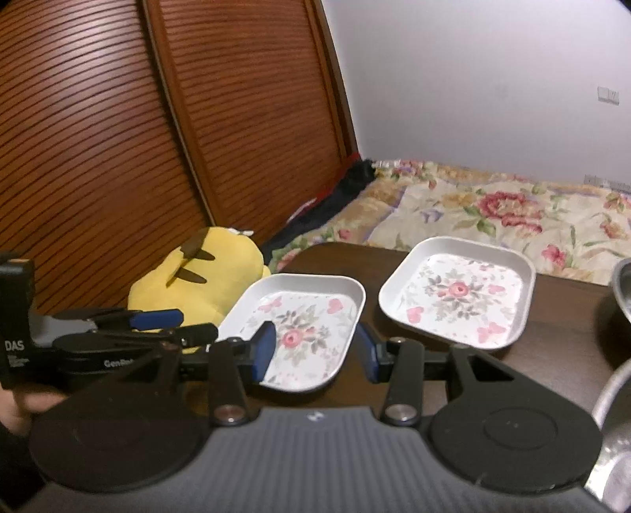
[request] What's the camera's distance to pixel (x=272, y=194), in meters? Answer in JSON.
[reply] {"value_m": 0.963}
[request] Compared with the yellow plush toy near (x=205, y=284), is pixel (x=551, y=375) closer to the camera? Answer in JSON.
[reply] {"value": true}
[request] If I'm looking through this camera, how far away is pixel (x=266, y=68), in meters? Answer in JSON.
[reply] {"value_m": 0.821}
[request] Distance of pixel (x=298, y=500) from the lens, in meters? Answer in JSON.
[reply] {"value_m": 0.035}
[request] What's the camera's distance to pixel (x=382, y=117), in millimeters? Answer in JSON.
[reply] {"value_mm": 1783}
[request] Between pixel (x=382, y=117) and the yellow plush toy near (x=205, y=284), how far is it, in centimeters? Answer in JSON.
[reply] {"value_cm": 168.9}
